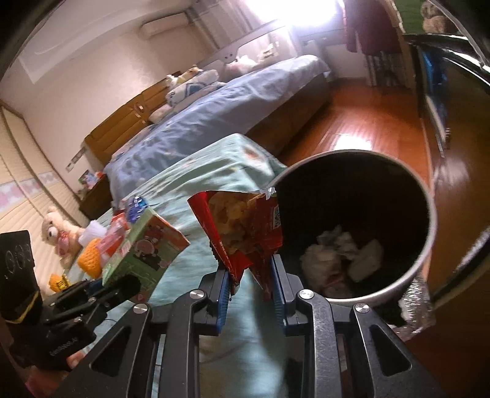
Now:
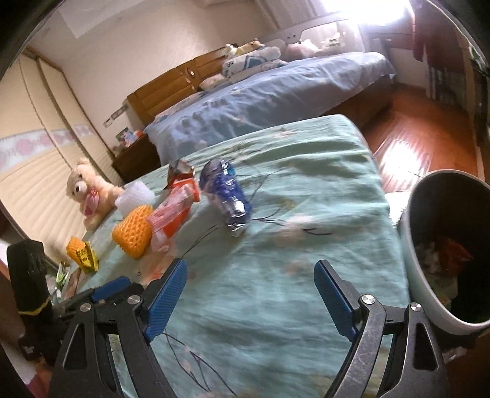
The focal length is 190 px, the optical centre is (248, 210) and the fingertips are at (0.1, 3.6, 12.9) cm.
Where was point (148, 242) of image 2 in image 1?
[102, 264]
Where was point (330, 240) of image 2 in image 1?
[190, 239]
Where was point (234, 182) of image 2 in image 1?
[142, 211]
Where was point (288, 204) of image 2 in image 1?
[173, 220]
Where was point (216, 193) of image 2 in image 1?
[129, 221]
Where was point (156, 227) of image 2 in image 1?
[101, 251]
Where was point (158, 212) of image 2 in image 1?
[102, 241]
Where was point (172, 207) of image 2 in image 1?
[110, 235]
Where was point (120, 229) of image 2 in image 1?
[81, 257]
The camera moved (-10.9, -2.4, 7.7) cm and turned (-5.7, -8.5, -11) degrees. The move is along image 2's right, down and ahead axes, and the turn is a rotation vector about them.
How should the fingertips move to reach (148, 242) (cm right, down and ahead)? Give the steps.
Same point in image 1: (102, 264)
Lens distortion: too large to triangulate
Depth ≈ 25.6 cm
Right of the camera ≈ -15.1 cm
Down from the camera ≈ 4.8 cm
From the fingertips = (right, down, depth) - fingertips = (-15.1, 4.8, 25.6) - (0.1, 3.6, 12.9) = (-15.2, 1.2, 12.7) cm
Between the fingers? no
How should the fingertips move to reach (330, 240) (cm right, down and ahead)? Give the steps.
Same point in image 1: (190, 239)
Lens distortion: too large to triangulate
Depth ≈ 14.7 cm
Right of the camera ≈ 6.8 cm
Down from the camera ≈ 2.5 cm
From the fingertips = (right, down, depth) - fingertips = (6.8, 2.5, 14.7) - (0.1, 3.6, 12.9) = (6.7, -1.1, 1.8) cm
Between the fingers? no
